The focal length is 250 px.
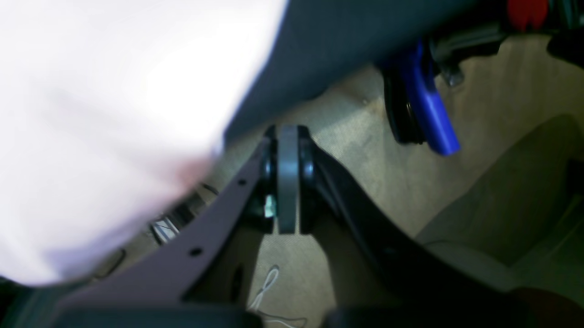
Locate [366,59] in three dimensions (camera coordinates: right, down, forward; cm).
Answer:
(3.7, -5.2, 12.5)

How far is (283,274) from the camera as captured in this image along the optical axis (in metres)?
1.014

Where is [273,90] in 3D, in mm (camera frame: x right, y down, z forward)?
(-9, -34, 115)

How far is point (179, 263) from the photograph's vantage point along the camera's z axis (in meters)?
0.054

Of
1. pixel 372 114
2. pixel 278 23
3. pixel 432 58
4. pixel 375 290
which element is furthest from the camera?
pixel 372 114

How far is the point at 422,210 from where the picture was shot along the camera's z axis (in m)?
1.071

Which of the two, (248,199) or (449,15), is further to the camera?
(449,15)

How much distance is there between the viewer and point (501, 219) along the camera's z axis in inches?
47.34

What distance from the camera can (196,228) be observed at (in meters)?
0.066

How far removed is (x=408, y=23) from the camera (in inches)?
4.95

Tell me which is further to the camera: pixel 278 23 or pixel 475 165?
pixel 475 165

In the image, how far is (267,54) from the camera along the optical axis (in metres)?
0.110

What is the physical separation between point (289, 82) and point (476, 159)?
124.1 cm

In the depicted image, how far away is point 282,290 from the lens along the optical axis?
3.395 ft

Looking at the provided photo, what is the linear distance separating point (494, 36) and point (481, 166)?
118.3cm

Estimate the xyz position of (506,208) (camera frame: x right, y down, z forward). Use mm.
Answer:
(1031, 215, 1197)

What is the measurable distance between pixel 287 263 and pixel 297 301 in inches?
8.23

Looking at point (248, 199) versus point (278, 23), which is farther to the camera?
point (278, 23)

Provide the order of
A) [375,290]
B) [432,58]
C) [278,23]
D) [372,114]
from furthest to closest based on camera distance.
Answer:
[372,114] → [432,58] → [278,23] → [375,290]

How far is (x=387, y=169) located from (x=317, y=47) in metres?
0.951

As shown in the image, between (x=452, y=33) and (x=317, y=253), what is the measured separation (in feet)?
3.224

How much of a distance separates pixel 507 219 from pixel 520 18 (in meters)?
1.472

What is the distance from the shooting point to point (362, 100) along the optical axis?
89.5 cm
